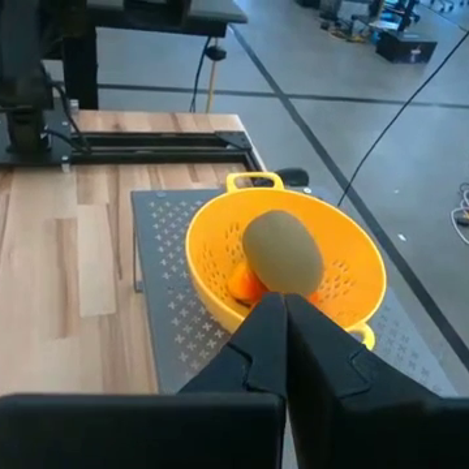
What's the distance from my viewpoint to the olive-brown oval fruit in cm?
About 31.2 centimeters.
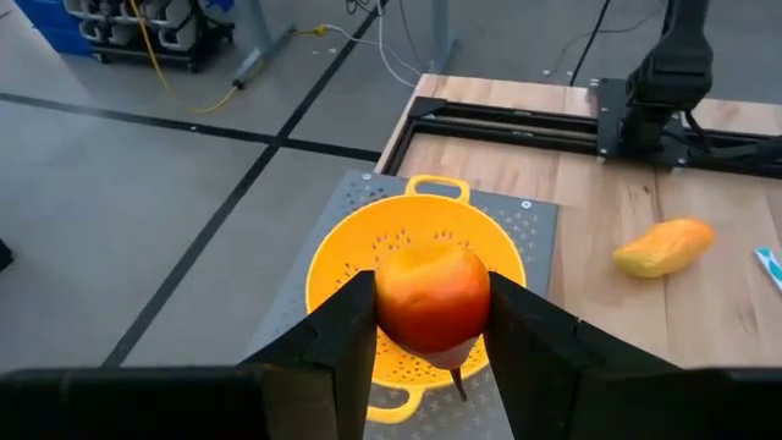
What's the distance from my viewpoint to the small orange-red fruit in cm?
About 8.6 centimeters.
